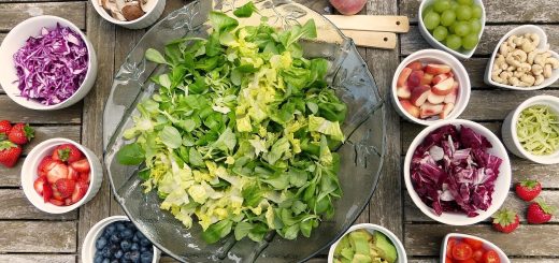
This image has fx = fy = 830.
the bowl of sliced nectarine @ (430, 87) width (real) (centimeters): 9.4
the bowl of sliced nectarine @ (430, 87) distance to camera (centimeters): 96.9
width of the white ceramic bowl @ (498, 183) (centimeters): 12.1
true width of the bowl of sliced strawberry @ (60, 175) (centimeters): 9.7
